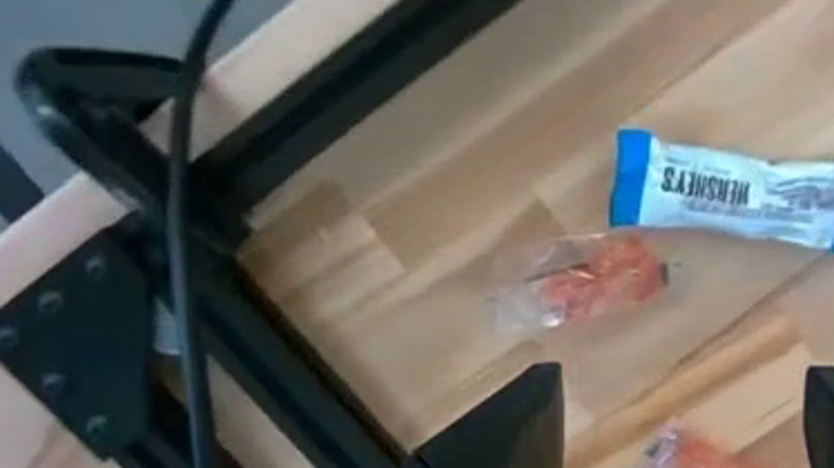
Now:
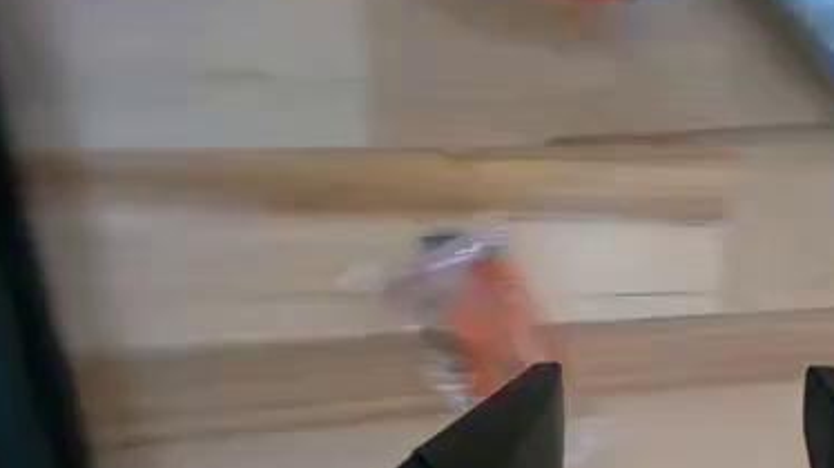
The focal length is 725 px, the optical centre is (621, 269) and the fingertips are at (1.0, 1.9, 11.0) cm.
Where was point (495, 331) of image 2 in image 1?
out of view
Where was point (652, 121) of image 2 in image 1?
[721, 322]
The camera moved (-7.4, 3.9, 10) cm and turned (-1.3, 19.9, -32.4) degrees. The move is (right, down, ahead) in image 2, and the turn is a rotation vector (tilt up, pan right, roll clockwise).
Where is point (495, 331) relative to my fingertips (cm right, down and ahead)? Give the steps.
Match in image 1: out of view, so can't triangulate
Estimated depth ≈ 17.6 cm
Right of the camera = (x − centre x) × depth / focal length = (495 − 621) × 17.6 / 725 = -3.1 cm
Down from the camera = (y − centre y) × depth / focal length = (331 − 269) × 17.6 / 725 = 1.5 cm
Offset = (right, down, depth) − fingertips = (-3.1, 1.5, 17.6) − (1.0, 1.9, 11.0) = (-4.1, -0.4, 6.6) cm
Between the fingers? no
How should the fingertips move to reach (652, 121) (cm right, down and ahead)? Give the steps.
Match in image 1: (721, 322)
Lens distortion: small
Without the rotation = (721, 322) rotated by (1.3, -19.9, 32.4) degrees = (439, 282)
Parallax in x = 439 − 652 = -213 px
Pixels from centre = 439 − 621 = -182 px
Depth = (focal length × move right − pixels from centre × move ahead) / parallax = (725 × (-7.4) − (-182) × 10) / (-213) = (-5365 − (-1820)) / (-213) = -3545 / (-213) = 16.6 cm
Right of the camera = (x − centre x) × depth / focal length = (652 − 621) × 16.6 / 725 = 0.7 cm
Down from the camera = (y − centre y) × depth / focal length = (121 − 269) × 16.6 / 725 = -3.4 cm
Offset = (right, down, depth) − fingertips = (0.7, -3.4, 16.6) − (1.0, 1.9, 11.0) = (-0.3, -5.3, 5.6) cm
Between the fingers? no
